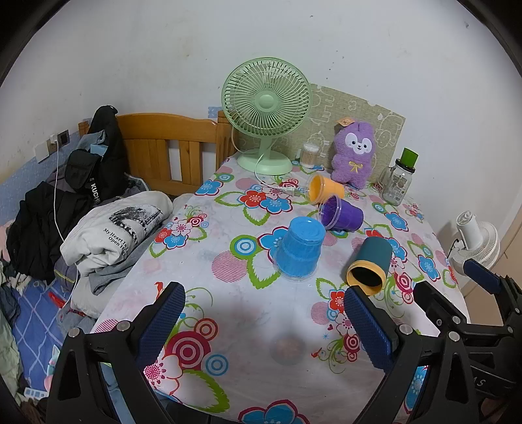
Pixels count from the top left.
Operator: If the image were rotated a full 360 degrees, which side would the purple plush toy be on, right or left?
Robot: right
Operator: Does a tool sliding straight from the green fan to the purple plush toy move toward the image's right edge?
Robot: yes
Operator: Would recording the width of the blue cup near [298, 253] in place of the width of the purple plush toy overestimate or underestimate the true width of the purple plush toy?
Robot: underestimate
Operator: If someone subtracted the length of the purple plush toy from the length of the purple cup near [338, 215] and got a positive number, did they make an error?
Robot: yes
